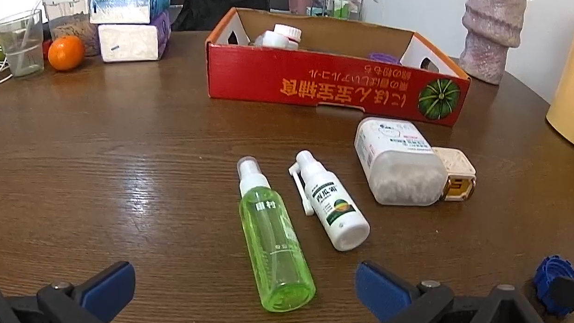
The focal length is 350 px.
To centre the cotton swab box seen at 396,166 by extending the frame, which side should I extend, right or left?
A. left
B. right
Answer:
B. right
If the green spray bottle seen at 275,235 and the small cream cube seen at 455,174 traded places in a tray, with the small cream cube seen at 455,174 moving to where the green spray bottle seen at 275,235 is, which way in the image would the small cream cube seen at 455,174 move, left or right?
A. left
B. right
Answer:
A. left
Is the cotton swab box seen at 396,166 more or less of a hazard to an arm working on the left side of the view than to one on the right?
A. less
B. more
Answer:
A. less
